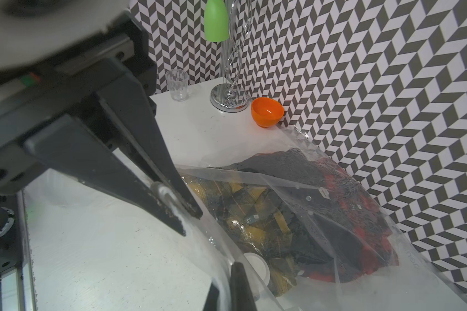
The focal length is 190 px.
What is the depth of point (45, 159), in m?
0.07
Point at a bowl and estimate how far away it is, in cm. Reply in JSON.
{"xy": [266, 108], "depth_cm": 63.5}
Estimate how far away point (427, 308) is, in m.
0.39
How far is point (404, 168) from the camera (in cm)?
40.3
